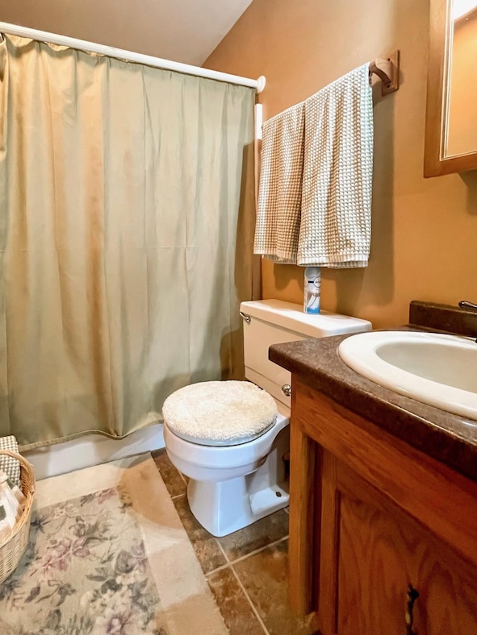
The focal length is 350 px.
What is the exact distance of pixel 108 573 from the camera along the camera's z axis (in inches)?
42.8

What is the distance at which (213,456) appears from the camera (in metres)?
1.07

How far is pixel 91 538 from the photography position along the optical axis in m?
1.22

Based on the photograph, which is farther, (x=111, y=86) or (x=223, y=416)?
(x=111, y=86)

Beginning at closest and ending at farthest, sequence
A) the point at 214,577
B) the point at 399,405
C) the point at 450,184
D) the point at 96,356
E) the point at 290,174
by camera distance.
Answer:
the point at 399,405 → the point at 450,184 → the point at 214,577 → the point at 290,174 → the point at 96,356

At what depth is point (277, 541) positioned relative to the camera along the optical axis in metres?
1.21

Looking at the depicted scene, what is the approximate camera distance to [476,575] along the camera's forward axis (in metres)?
0.44

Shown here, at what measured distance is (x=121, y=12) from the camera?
1.68 metres

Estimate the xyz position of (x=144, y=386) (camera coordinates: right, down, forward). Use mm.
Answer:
(-441, 322, 1621)

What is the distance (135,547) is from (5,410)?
0.75m

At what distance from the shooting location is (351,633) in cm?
72

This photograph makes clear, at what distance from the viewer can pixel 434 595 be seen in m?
0.52

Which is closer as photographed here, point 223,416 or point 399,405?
point 399,405

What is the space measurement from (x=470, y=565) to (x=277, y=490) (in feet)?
3.40

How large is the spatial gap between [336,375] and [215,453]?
1.99 feet

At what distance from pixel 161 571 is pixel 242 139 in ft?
5.84

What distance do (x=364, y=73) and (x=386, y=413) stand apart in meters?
1.01

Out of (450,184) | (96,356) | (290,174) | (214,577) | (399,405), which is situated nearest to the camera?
(399,405)

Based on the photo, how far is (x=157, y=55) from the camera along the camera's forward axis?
6.71 ft

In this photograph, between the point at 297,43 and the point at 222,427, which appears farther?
the point at 297,43

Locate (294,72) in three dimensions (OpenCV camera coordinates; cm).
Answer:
(23, -100, 140)

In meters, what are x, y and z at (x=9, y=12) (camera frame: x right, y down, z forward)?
(-1.11, -1.48, 1.66)

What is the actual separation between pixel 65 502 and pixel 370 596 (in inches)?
48.0
